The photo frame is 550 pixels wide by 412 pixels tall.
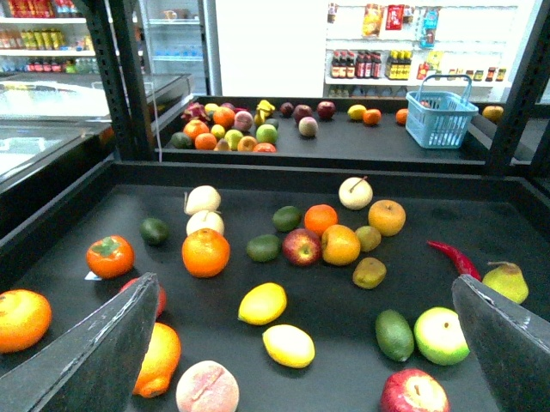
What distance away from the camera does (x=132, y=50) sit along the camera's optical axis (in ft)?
2.929

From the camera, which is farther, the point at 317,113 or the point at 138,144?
the point at 317,113

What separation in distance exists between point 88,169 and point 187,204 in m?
0.400

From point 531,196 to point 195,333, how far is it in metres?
0.888

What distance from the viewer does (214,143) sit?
136.9cm

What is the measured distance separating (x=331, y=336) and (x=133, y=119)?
2.675ft

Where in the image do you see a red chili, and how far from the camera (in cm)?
(453, 257), 73.7 cm

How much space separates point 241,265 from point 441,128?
3.390 feet

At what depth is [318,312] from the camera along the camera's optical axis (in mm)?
629

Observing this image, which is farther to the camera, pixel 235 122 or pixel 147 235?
pixel 235 122

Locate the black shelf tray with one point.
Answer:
[327,172]

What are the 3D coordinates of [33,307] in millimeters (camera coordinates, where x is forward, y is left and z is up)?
(549, 392, -158)

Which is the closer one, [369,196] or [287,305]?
[287,305]

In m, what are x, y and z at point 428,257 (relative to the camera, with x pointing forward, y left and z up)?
(0.760, -0.342, -0.105)

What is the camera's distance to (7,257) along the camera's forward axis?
676 millimetres

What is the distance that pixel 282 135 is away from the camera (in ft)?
4.984

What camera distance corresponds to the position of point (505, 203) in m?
0.950

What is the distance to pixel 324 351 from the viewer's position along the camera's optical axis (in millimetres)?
560

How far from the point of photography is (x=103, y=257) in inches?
26.22
